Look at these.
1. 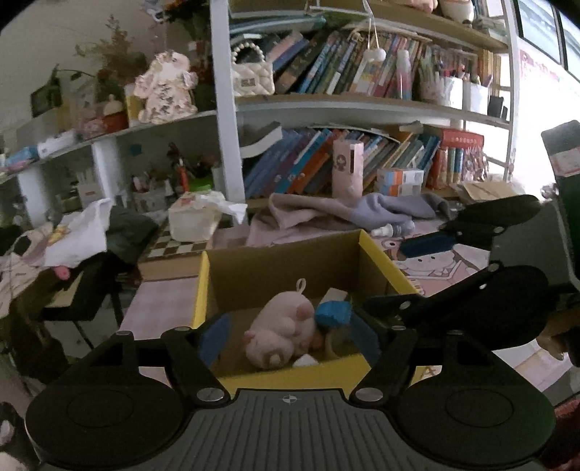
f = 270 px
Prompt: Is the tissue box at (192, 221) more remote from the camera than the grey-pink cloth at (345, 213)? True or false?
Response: False.

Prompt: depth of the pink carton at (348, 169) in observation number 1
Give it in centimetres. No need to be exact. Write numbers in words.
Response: Sixty-six centimetres.

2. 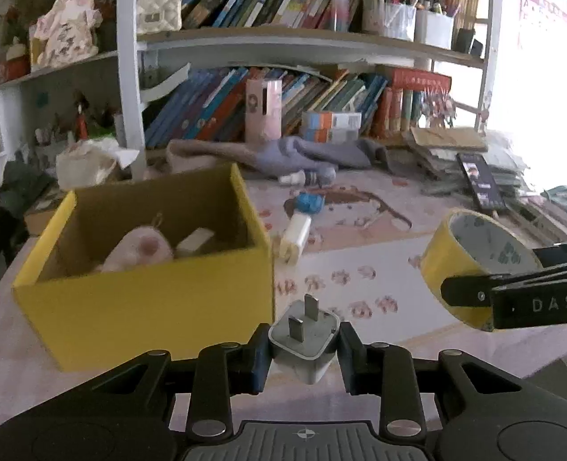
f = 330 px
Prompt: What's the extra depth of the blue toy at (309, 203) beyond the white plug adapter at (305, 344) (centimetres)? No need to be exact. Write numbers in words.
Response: Forty-four centimetres.

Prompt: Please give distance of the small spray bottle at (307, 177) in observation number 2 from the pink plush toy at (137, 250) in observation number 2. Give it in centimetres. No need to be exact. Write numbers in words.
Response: Forty centimetres.

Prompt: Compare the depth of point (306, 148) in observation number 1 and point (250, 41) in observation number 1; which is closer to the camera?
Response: Point (250, 41) in observation number 1.

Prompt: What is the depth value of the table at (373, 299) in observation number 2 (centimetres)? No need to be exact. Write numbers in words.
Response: Thirty-eight centimetres.

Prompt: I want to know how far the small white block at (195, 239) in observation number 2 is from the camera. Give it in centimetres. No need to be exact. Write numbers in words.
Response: Forty-two centimetres.

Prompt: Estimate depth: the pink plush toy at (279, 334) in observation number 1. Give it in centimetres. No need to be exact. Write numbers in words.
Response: Thirty-one centimetres.

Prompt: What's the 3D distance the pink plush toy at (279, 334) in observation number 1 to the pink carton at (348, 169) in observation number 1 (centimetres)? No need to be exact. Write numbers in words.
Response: Fifty centimetres.

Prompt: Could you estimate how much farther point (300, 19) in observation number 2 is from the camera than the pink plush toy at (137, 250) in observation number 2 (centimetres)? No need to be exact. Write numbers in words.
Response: Thirty-five centimetres.

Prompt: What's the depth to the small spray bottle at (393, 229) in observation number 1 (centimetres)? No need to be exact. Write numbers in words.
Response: Sixty centimetres.

